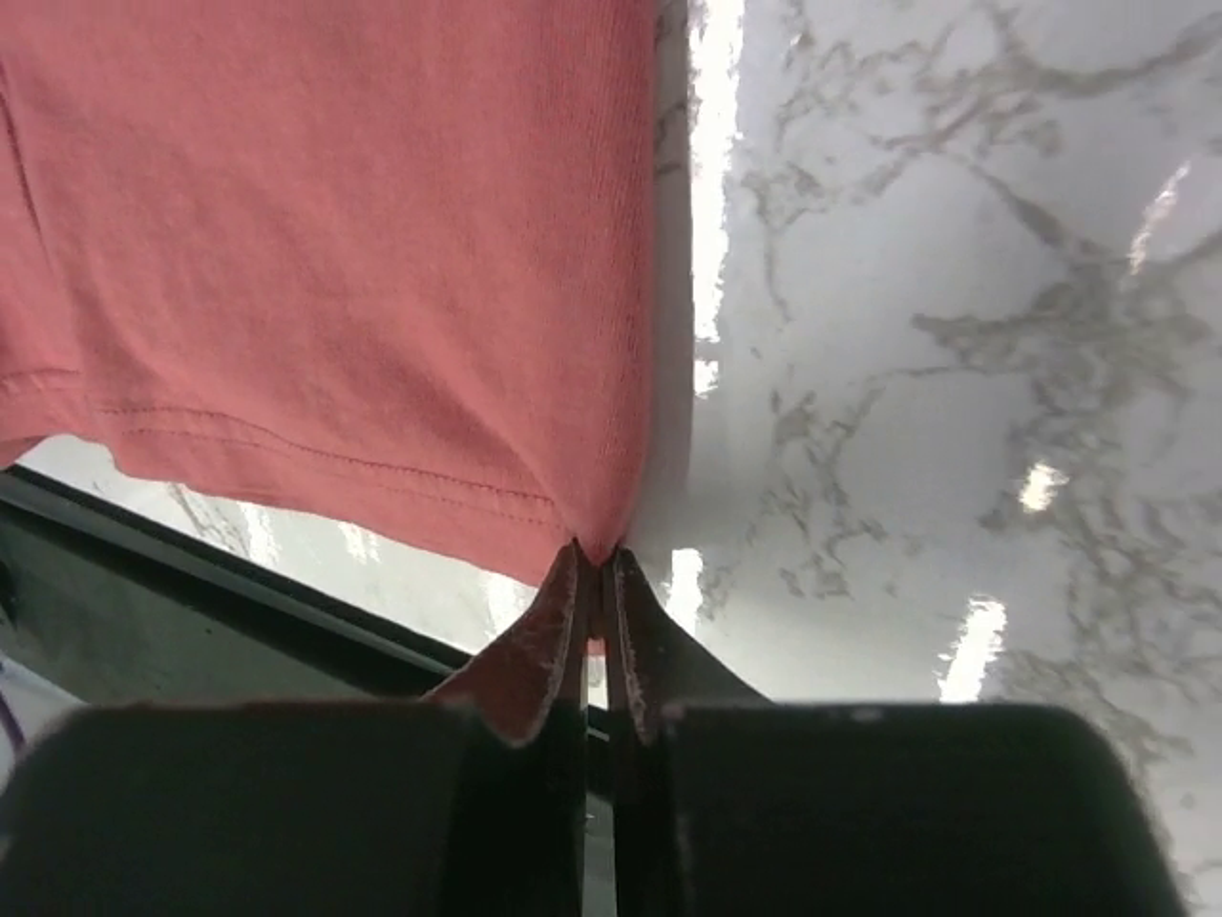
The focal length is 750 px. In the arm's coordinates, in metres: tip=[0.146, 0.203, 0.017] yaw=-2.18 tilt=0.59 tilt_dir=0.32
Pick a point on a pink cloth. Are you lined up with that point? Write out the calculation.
Pink cloth: pixel (325, 247)
Where the gripper would land: (620, 538)
Gap right in the picture: about -0.060 m
Gap up in the picture: about 0.057 m
Picture right, in the arm's axes = (cos(yaw), sin(yaw)) = (cos(-2.18), sin(-2.18)) = (-0.572, -0.820)
Picture up, in the arm's axes = (-sin(yaw), cos(yaw)) = (0.820, -0.572)
Move = gap right * picture right + gap up * picture up = -0.060 * (-0.572, -0.820) + 0.057 * (0.820, -0.572) = (0.081, 0.017) m
Target = tip + move = (0.146, 0.203) + (0.081, 0.017) = (0.227, 0.220) m
Distance to move = sqrt(0.081^2 + 0.017^2) = 0.083 m
Lined up (within 0.02 m)? 0.083 >= 0.02, so no
